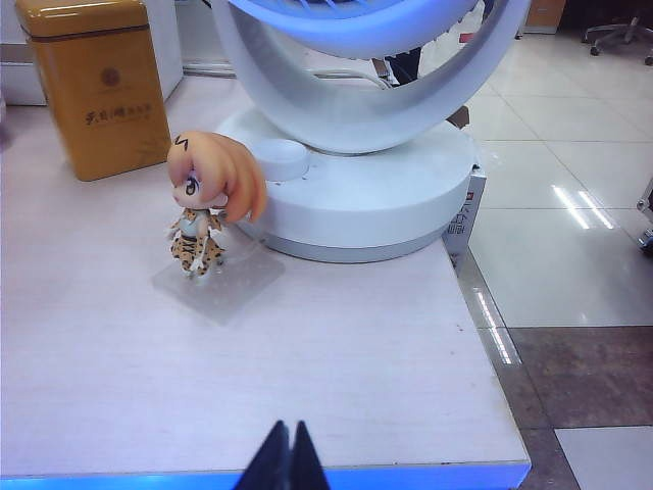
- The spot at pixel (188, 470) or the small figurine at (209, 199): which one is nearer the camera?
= spot at pixel (188, 470)
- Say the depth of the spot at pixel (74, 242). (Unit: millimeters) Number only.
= 332
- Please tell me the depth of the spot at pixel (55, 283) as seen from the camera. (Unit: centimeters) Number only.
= 29.7
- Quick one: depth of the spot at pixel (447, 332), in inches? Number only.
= 10.8
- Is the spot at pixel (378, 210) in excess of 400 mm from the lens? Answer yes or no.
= no
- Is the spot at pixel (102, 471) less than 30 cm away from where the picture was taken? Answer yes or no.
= yes
